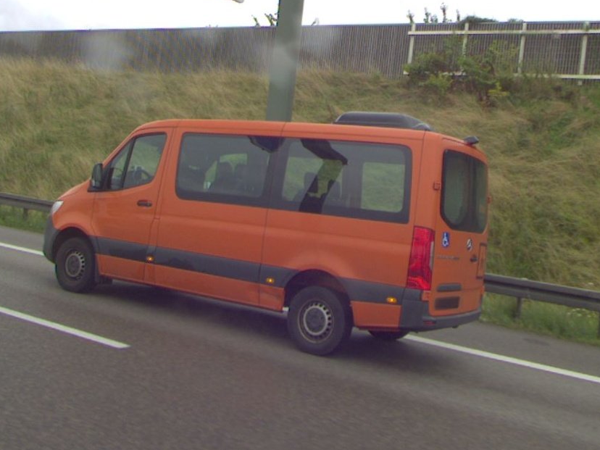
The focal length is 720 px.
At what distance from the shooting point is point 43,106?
1201 inches

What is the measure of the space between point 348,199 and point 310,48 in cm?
2261

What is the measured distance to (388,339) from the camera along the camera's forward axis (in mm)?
6919

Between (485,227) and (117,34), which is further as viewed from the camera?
(117,34)

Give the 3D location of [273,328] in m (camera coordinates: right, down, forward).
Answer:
(-0.31, 1.18, 8.55)

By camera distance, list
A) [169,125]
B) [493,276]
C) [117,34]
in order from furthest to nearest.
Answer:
1. [117,34]
2. [169,125]
3. [493,276]

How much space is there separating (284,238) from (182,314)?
1901mm

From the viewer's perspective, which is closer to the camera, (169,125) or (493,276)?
(493,276)

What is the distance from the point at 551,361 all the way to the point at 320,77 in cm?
1957

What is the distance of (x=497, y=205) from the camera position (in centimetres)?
648

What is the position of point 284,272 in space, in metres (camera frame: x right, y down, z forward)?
(-0.17, 0.48, 7.53)

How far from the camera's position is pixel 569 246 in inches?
613

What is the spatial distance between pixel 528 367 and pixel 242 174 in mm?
3959

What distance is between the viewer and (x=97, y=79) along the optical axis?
32.8m

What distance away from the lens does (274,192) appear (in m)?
9.09

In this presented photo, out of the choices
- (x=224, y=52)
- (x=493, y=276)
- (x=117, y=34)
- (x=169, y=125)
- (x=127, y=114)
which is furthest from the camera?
(x=117, y=34)

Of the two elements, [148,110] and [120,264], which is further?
[148,110]

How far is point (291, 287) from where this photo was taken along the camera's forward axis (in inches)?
295

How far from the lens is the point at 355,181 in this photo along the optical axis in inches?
288

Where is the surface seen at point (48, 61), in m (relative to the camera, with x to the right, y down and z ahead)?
(-12.48, -7.84, 35.49)

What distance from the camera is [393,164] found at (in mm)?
7212

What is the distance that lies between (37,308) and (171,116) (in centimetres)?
1974

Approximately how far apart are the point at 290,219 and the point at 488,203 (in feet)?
6.89
